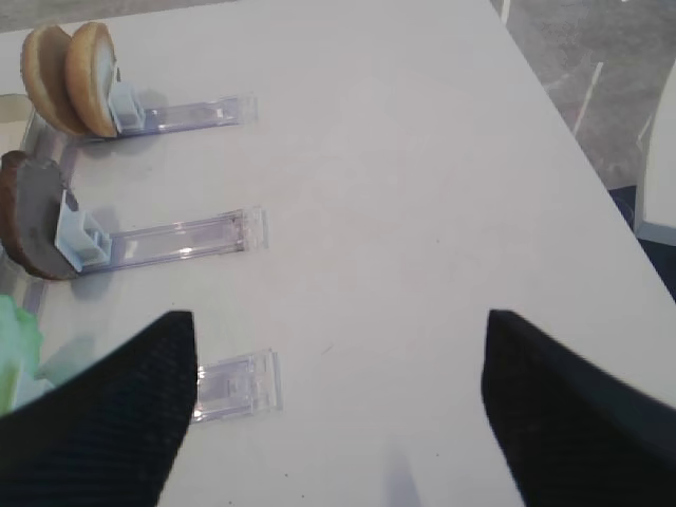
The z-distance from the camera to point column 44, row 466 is 0.06 m.
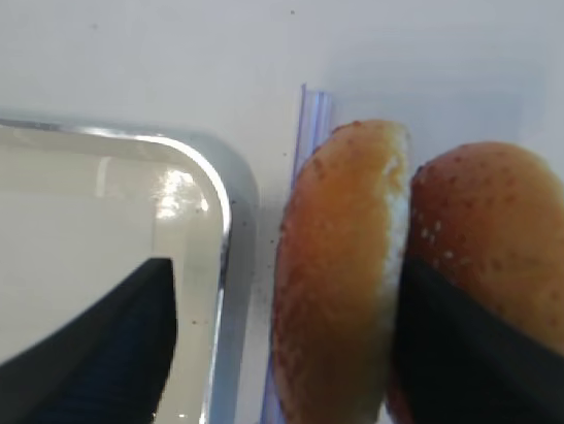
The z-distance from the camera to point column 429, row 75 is 0.19 m.
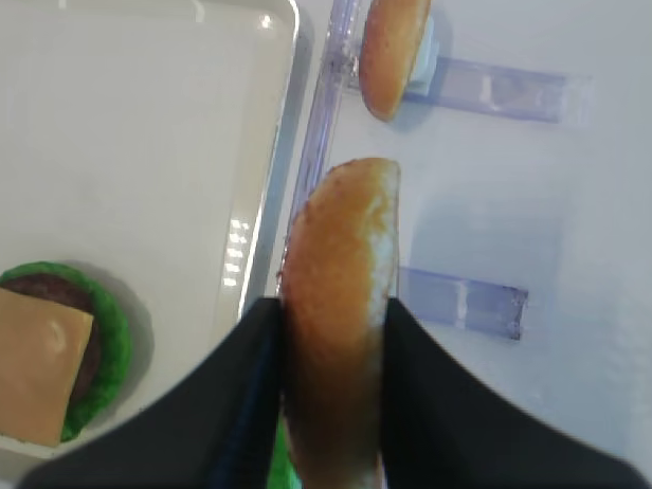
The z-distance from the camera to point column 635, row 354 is 0.34 m.
